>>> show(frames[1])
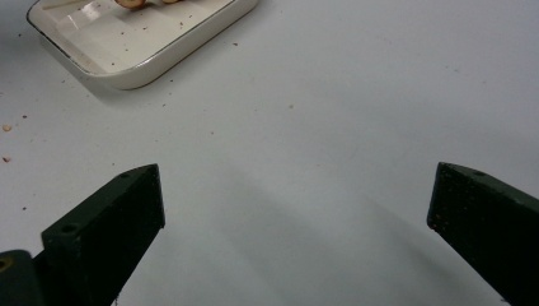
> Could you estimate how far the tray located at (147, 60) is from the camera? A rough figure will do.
Depth: 16 cm.
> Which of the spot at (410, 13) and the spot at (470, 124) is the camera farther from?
The spot at (410, 13) is deeper.
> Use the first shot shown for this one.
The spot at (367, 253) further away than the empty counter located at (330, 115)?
No
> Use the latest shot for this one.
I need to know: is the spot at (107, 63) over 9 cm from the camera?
Yes
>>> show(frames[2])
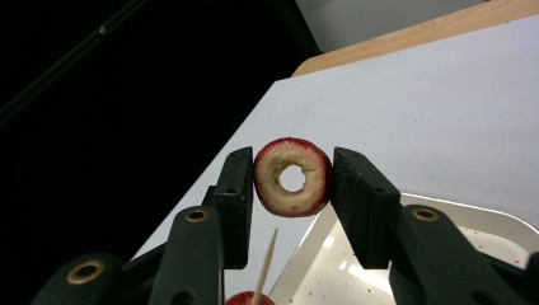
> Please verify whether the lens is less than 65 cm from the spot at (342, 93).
Yes
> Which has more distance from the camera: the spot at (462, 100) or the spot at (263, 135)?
The spot at (263, 135), I'd say.
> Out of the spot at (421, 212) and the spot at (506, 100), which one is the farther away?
The spot at (506, 100) is more distant.
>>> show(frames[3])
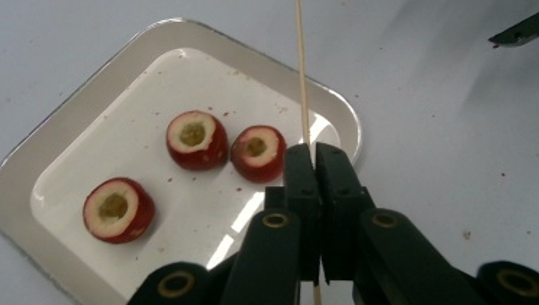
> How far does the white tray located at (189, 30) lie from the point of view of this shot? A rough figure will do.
Roughly 20 cm.
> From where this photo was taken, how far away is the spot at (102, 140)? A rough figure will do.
Around 18 cm.
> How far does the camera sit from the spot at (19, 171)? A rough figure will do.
The camera is 17 cm from the spot at (19, 171).
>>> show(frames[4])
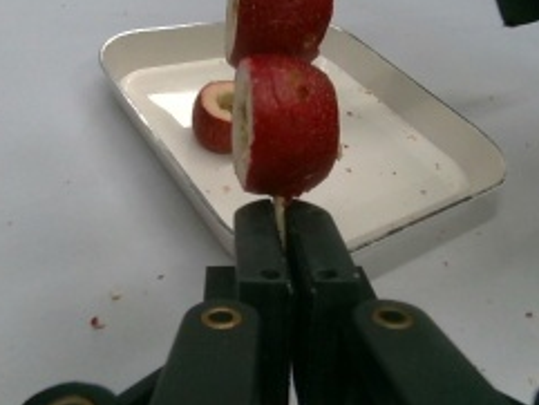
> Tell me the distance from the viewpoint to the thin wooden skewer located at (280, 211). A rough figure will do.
Its depth is about 10 cm.
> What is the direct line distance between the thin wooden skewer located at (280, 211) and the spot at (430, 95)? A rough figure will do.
Roughly 18 cm.
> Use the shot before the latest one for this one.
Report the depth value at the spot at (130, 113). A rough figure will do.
19 cm, roughly.
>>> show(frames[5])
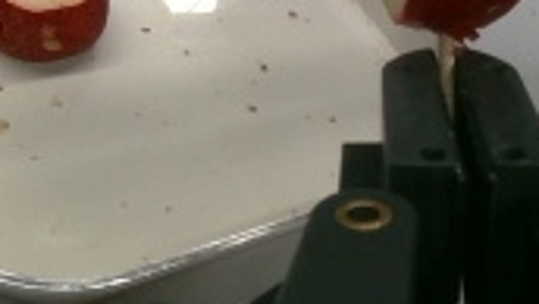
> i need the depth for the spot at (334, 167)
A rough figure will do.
The spot at (334, 167) sits about 18 cm away.
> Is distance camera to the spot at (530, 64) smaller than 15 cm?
No
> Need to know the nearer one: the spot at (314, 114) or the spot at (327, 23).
The spot at (314, 114), it seems.
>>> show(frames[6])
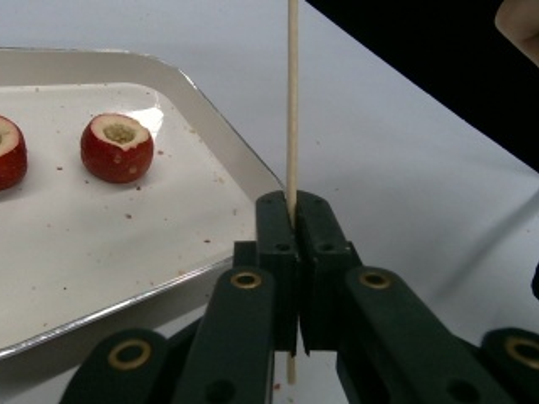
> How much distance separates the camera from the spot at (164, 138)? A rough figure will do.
Its depth is about 20 cm.
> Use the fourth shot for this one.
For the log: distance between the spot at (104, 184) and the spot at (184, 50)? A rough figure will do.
roughly 10 cm
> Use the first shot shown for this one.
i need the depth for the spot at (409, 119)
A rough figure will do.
Depth: 14 cm.
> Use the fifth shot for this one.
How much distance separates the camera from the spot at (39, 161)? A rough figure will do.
Around 16 cm.
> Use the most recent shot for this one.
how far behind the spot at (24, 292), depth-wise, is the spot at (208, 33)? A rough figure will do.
Roughly 21 cm farther from the camera.
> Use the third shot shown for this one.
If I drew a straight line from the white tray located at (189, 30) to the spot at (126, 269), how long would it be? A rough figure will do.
It's about 14 cm.
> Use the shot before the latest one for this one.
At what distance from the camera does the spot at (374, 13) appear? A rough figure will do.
That's 23 cm.
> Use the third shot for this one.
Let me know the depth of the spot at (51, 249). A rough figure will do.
Maybe 16 cm.
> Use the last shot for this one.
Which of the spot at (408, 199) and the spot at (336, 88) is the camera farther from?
Looks like the spot at (336, 88).
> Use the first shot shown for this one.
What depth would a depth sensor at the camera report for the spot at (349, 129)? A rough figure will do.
Somewhere near 14 cm.
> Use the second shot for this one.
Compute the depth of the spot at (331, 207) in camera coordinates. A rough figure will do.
Roughly 25 cm.
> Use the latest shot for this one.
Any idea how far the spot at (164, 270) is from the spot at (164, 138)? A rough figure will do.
Just about 8 cm.
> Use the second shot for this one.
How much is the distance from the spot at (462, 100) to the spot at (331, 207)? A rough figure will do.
About 16 cm.
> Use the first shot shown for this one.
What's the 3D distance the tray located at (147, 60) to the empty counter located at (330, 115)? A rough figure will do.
I get 11 cm.
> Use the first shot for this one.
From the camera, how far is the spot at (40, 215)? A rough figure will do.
Roughly 14 cm.
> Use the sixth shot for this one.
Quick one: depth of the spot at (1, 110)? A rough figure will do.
Somewhere near 16 cm.
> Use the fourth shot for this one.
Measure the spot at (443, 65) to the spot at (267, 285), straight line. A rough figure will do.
roughly 30 cm
